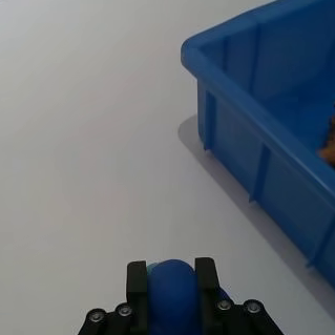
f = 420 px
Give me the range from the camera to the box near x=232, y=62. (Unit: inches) roughly 9.2 in
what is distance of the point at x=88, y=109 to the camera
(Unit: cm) roughly 27.8 cm
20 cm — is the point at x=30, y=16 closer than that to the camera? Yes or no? no
